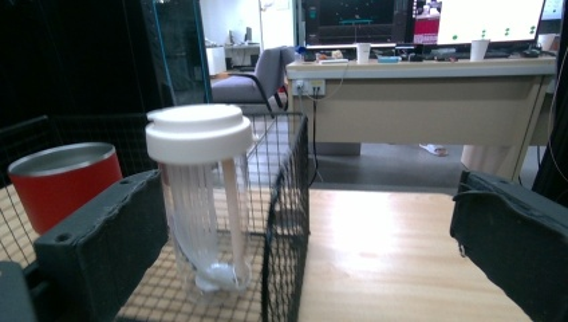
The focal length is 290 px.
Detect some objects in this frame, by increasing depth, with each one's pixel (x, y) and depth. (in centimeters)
1. clear plastic bottle: [200, 152]; 21.2 cm
2. red metal cup: [51, 184]; 24.2 cm
3. beige desk: [373, 255]; 34.0 cm
4. white paper cup: [478, 50]; 139.3 cm
5. beige desk: [494, 105]; 142.2 cm
6. white paper cup: [362, 48]; 149.2 cm
7. white power outlet: [306, 87]; 150.7 cm
8. white paper cup: [545, 42]; 151.1 cm
9. computer monitor: [444, 23]; 163.6 cm
10. computer monitor: [327, 22]; 174.3 cm
11. gray office chair: [267, 78]; 324.9 cm
12. gray office chair: [287, 52]; 341.0 cm
13. computer monitor: [248, 34]; 447.9 cm
14. beige desk: [240, 55]; 460.4 cm

